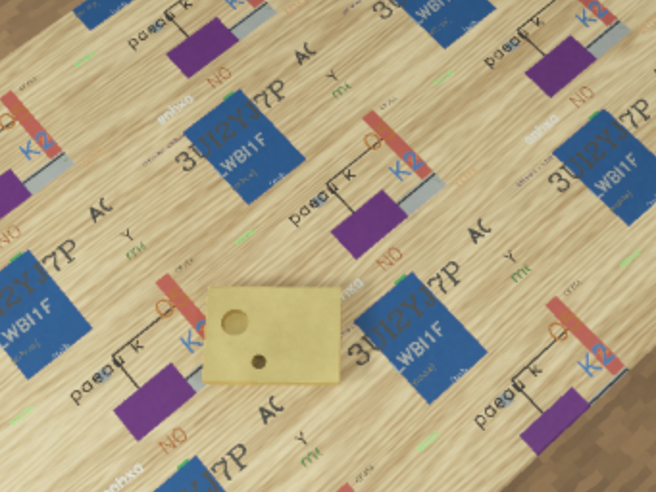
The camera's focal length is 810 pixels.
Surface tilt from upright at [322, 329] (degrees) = 90 degrees
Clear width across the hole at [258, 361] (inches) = 0.4 inches
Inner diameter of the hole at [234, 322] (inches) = 0.8 inches
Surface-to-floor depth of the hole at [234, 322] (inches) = 0.4 inches
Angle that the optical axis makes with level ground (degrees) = 70 degrees
